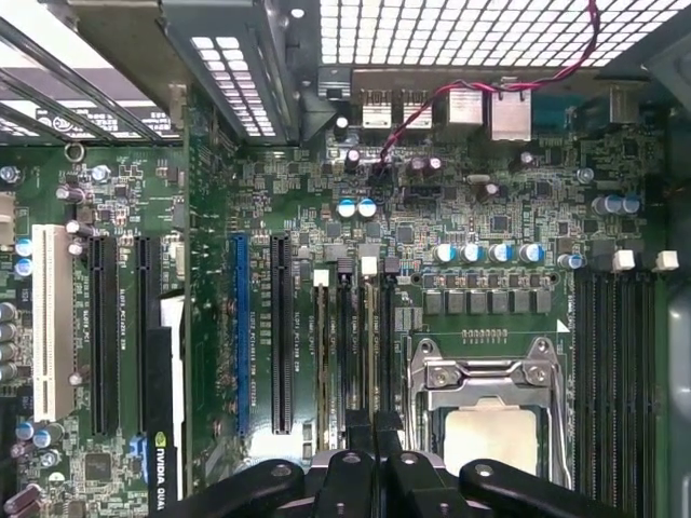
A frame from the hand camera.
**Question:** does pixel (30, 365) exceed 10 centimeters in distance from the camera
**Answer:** yep

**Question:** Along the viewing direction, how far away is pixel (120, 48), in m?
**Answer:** about 0.109 meters

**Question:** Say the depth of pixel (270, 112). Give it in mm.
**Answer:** about 159 millimeters

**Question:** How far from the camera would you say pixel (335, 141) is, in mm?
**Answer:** about 201 millimeters

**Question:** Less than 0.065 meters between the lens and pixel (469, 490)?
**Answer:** nope

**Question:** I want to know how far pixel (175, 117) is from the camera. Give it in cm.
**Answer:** about 13.2 centimeters

